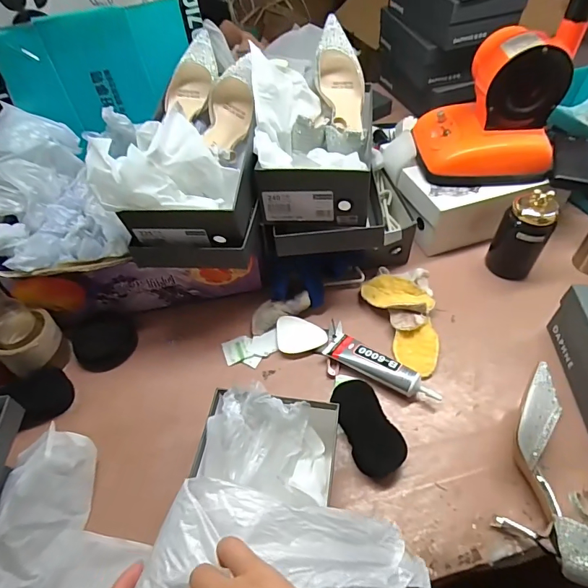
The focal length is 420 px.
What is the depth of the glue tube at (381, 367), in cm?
62.2
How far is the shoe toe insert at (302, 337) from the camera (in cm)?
67.1
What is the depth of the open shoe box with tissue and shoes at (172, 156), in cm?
61.6
